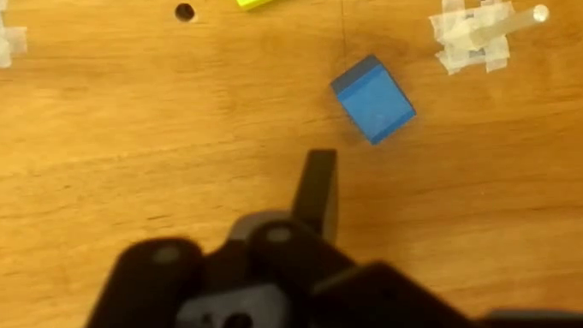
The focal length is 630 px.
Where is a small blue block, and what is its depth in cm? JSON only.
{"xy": [372, 100], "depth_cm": 31.7}
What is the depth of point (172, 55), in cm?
32.1
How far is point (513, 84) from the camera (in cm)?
36.3
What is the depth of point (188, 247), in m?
0.11
